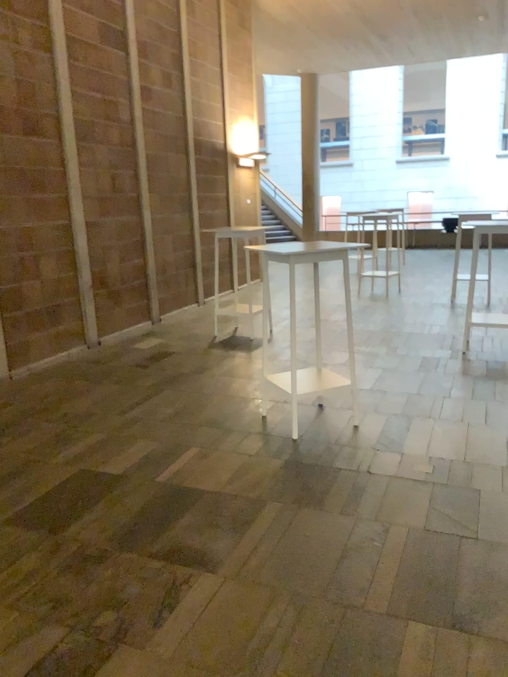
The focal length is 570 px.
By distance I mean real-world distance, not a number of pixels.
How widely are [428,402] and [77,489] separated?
2.46 metres

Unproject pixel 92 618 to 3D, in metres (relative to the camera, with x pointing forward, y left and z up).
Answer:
(2.07, 0.60, -1.04)

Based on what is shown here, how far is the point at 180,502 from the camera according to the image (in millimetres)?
2848

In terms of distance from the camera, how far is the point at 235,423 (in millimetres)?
3820

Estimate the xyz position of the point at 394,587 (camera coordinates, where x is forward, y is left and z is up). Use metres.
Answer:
(2.17, -0.53, -0.96)

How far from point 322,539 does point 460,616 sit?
66cm

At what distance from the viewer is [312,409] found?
3.94 meters

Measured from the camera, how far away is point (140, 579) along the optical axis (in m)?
2.28

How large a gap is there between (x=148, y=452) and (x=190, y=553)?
1.09 metres

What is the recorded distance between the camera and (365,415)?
387 centimetres

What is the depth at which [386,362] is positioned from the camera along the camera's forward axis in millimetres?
4895

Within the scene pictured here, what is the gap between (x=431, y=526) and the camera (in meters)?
2.56

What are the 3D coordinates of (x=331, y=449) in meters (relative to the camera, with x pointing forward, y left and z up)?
(3.37, -0.45, -0.67)

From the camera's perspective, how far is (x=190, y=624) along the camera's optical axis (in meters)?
2.04

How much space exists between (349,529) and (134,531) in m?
0.98

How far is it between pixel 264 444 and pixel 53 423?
1.52m

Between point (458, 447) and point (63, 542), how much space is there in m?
2.23

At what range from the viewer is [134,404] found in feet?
13.8
